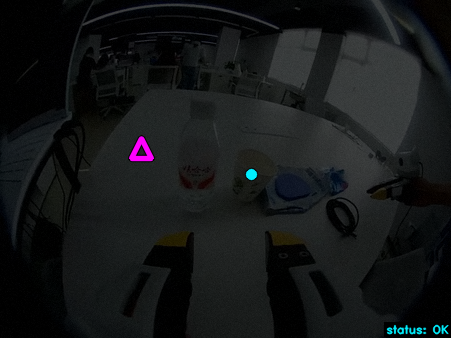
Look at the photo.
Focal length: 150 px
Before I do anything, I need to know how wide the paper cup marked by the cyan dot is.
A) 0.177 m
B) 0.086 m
B)
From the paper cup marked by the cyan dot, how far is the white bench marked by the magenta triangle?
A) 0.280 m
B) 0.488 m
A)
